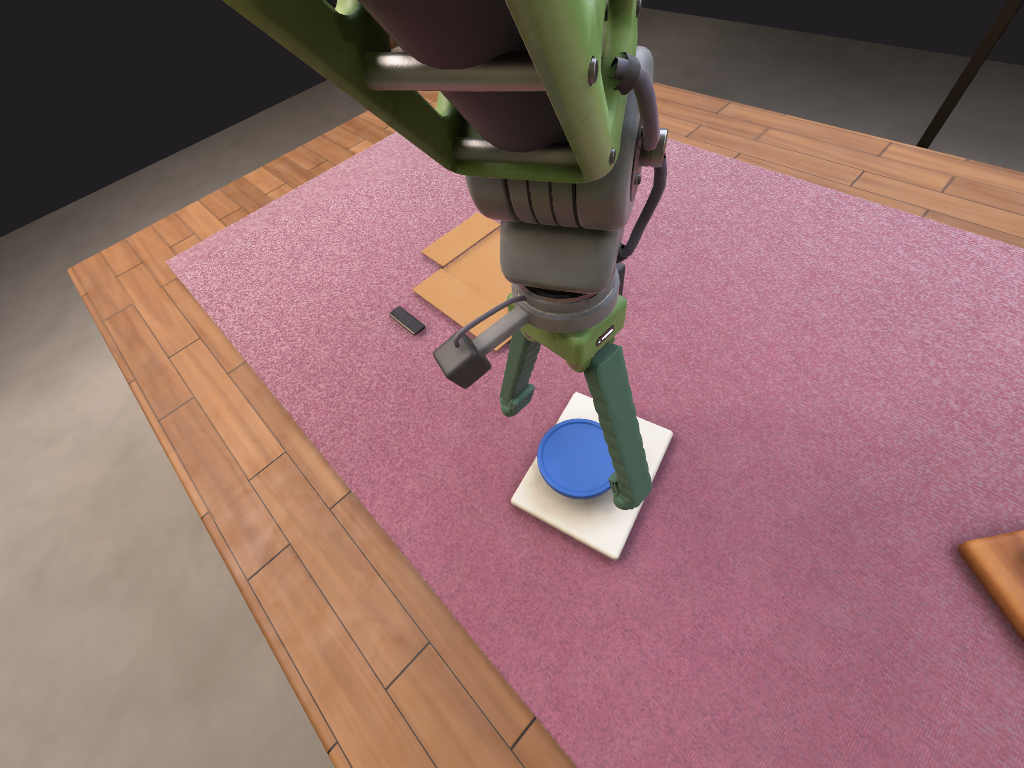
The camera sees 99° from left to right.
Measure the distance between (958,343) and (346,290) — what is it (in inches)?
37.09

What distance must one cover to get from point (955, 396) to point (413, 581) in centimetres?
70.7

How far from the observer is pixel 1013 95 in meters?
2.159

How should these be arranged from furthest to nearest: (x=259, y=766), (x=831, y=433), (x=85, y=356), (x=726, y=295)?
(x=85, y=356) → (x=259, y=766) → (x=726, y=295) → (x=831, y=433)

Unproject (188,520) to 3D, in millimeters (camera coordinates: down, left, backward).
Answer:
(441, 1045, -1408)

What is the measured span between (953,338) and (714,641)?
1.757 ft

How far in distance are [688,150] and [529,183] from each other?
914 mm

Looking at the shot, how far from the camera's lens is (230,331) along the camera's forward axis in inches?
30.78

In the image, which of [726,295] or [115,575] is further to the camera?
[115,575]

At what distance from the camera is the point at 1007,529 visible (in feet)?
1.507

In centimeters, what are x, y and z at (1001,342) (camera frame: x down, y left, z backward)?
(-5.5, -65.4, -58.2)

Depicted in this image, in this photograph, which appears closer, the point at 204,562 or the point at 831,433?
the point at 831,433

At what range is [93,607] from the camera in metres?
1.287

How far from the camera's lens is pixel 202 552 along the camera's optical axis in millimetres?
1342

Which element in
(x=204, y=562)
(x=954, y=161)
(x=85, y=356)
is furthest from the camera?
(x=85, y=356)

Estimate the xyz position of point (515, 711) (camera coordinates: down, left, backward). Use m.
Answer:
(0.323, -0.003, -0.430)

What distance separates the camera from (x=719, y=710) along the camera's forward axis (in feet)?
1.331

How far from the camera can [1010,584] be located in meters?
0.413

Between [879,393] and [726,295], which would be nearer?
[879,393]

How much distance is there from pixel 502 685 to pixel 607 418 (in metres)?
0.310

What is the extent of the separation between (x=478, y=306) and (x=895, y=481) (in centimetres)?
59.8

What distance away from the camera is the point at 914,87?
230.8cm

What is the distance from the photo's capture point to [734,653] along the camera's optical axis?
0.428 meters
